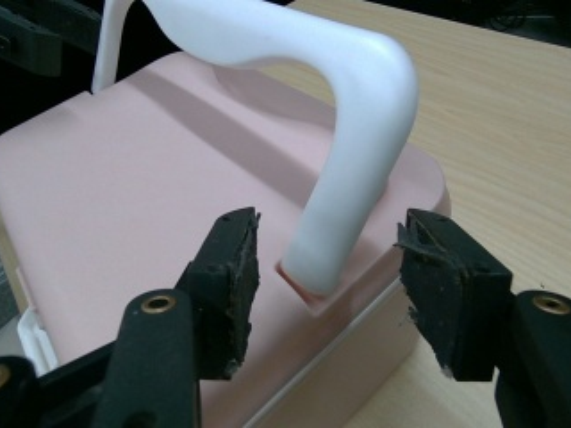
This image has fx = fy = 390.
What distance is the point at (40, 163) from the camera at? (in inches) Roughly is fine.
approximately 10 in
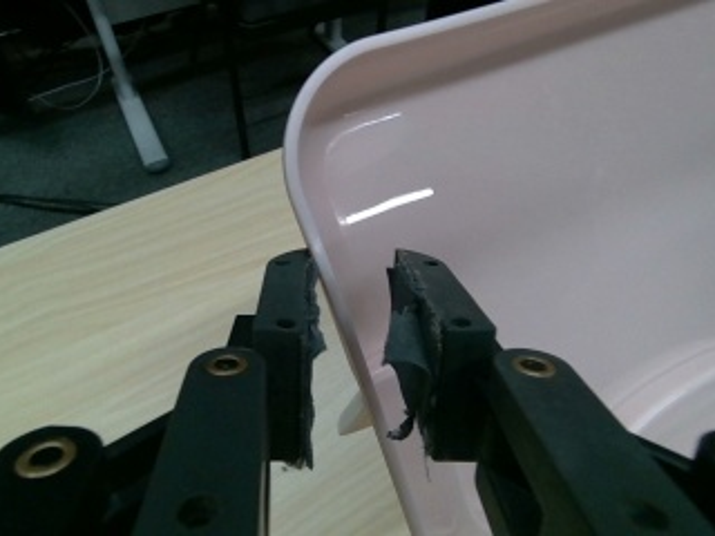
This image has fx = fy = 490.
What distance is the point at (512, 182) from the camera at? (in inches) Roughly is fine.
approximately 7 in
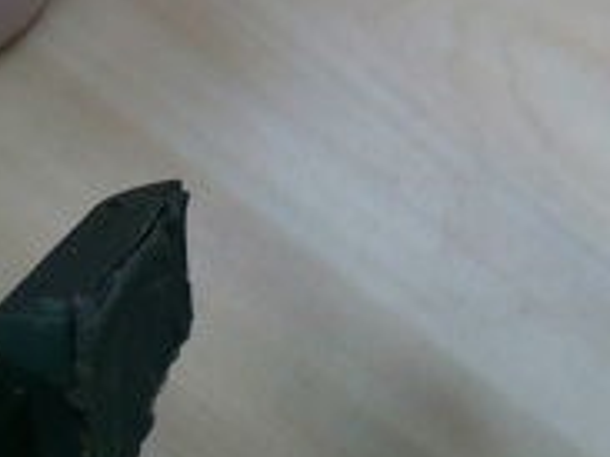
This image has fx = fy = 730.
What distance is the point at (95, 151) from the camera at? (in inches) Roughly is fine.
approximately 6 in
